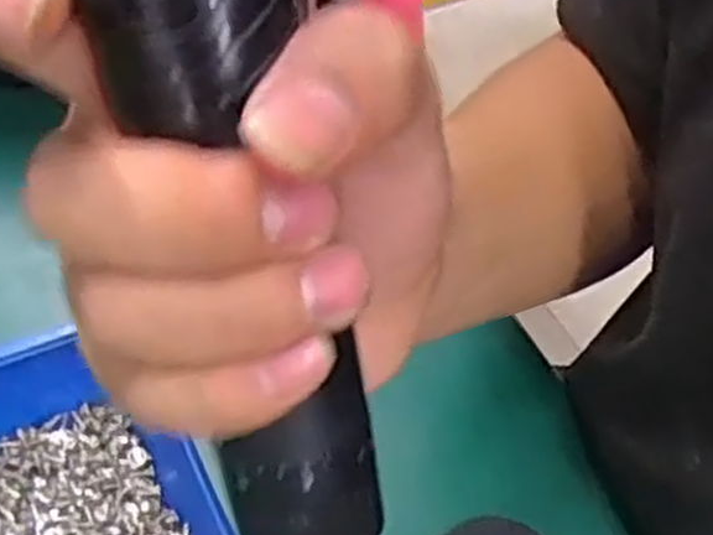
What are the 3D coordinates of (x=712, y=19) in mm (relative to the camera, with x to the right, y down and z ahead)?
(99, -68, 267)

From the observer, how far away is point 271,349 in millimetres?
171

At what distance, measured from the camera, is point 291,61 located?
160mm

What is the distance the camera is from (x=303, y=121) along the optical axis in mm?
156

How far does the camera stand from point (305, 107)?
157 mm

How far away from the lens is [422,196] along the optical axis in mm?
199

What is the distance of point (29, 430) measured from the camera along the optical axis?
374mm

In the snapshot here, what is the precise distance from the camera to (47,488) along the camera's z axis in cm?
36.8

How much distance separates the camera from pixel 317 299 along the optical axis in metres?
0.171

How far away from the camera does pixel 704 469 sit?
296mm
